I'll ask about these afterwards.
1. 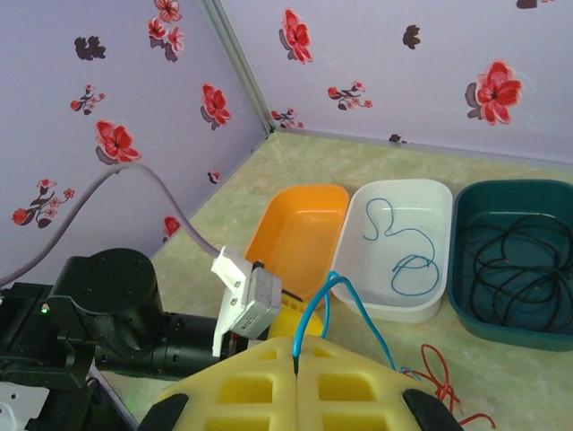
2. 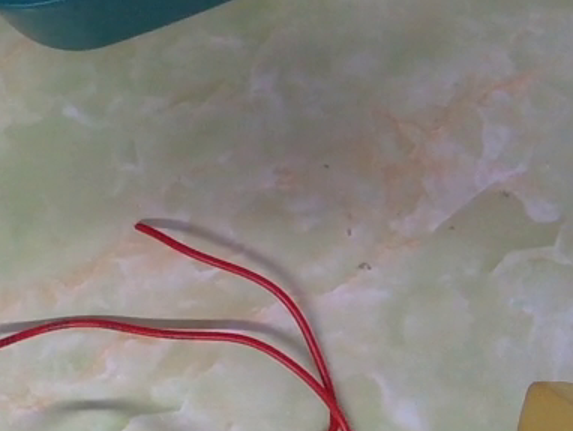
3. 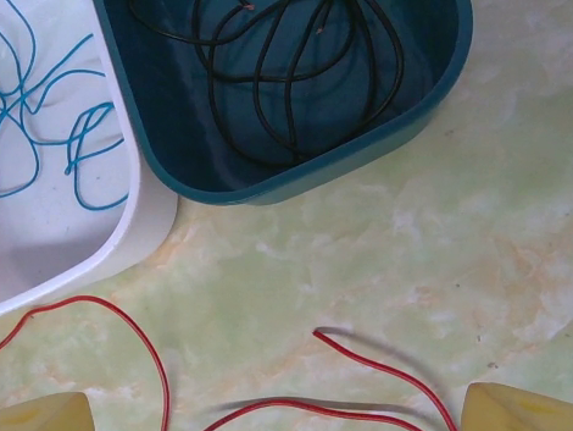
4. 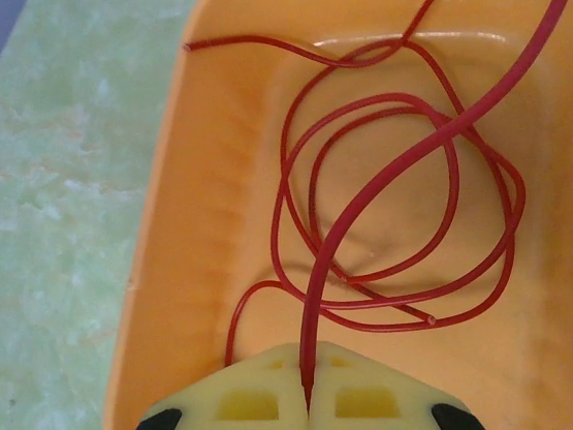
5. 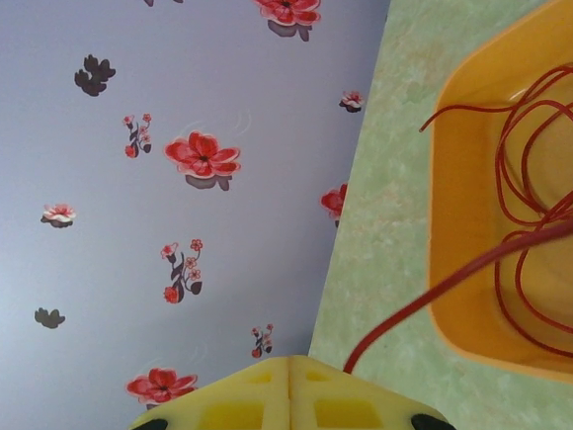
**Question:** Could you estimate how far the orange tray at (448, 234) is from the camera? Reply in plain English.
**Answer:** The orange tray at (448, 234) sits about 13.0 inches away.

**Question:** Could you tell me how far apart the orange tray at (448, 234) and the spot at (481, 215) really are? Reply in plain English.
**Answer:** The distance is about 1.7 inches.

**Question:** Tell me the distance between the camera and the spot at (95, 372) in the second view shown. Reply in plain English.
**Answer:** 8.7 inches or so.

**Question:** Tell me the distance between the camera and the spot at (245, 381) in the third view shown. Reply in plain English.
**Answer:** The depth is 10.5 inches.

